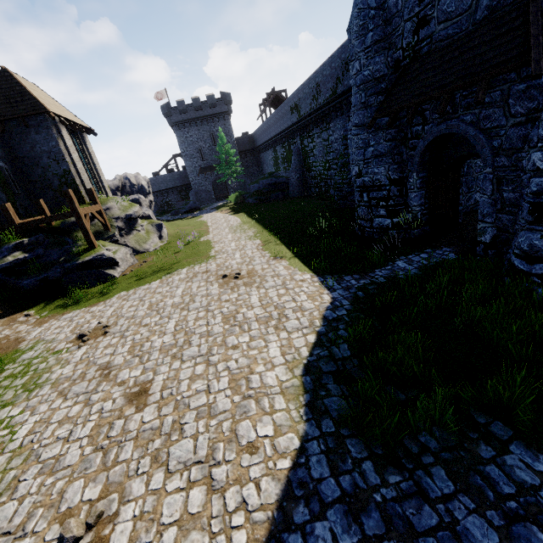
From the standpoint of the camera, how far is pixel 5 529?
3941 millimetres

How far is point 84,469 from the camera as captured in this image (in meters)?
4.57

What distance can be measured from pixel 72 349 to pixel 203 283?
16.0 ft

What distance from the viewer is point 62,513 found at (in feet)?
13.0

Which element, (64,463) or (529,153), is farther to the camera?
(529,153)

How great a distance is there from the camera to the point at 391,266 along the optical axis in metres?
9.97

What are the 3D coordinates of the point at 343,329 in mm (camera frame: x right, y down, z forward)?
(1799, 1458, 6812)

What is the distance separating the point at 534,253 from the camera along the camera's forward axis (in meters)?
6.76

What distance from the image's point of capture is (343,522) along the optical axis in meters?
3.30

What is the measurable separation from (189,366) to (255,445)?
2796 mm

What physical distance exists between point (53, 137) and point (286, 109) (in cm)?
2231

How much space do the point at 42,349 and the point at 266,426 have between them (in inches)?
342

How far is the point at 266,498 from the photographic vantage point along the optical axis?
3.63 metres

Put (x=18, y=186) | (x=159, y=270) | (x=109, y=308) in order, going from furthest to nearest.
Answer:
1. (x=18, y=186)
2. (x=159, y=270)
3. (x=109, y=308)

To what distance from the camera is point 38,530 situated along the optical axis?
151 inches

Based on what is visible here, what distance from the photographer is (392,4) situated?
9703 mm

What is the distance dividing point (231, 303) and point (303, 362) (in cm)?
386

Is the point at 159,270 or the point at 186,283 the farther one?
the point at 159,270

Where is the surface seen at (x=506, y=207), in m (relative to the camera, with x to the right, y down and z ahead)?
(6.82, -1.85, 7.86)

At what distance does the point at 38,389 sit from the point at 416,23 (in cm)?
1573

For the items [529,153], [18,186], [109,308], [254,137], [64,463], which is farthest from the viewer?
[254,137]

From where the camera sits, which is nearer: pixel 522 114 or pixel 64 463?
pixel 64 463

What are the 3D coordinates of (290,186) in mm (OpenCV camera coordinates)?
(2314, -10335, 32906)
